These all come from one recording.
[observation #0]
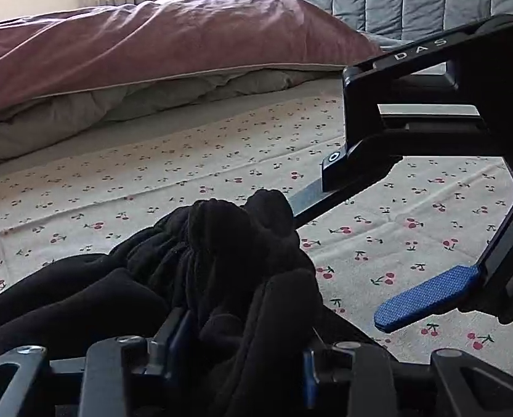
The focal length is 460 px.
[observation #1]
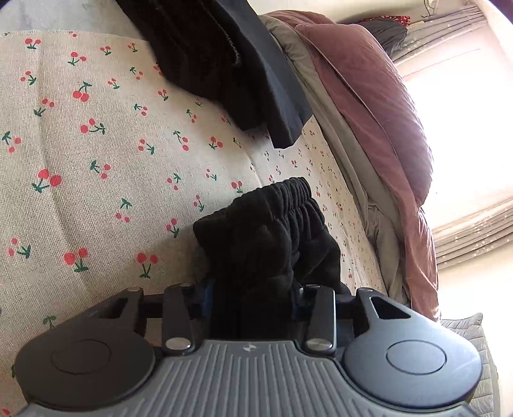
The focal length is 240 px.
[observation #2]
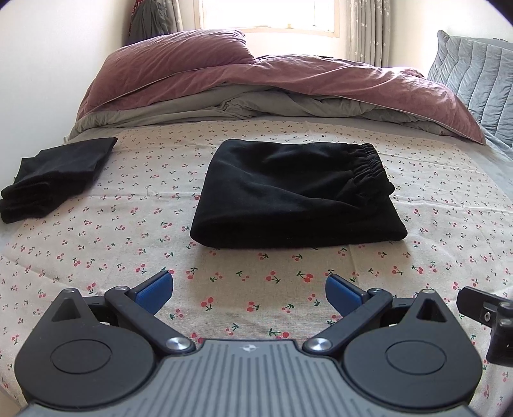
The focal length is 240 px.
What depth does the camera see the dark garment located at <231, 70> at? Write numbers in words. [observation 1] One hundred ninety-eight millimetres
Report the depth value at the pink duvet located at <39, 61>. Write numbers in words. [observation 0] Five hundred ninety-one millimetres
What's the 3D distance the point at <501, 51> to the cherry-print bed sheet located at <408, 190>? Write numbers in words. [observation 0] Three hundred twenty-nine millimetres
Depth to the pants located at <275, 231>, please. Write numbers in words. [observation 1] One hundred thirteen millimetres
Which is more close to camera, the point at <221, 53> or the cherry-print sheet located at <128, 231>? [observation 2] The cherry-print sheet located at <128, 231>
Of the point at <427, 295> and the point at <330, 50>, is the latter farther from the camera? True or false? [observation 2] True
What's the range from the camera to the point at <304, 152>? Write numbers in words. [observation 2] Three hundred thirty-eight millimetres
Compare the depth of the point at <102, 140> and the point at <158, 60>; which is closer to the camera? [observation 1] The point at <102, 140>
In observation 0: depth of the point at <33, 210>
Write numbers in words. Four hundred seventeen millimetres
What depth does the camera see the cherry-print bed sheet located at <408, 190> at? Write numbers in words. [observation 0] Four hundred twenty-seven millimetres
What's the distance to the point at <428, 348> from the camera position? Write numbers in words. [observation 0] Two hundred thirty-six millimetres
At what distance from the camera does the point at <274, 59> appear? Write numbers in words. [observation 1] Three hundred ten millimetres
